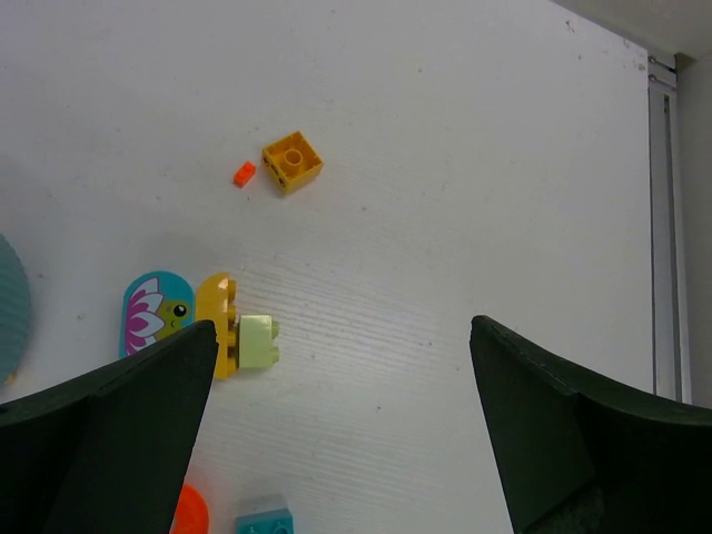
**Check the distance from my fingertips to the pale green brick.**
About 12.6 cm.

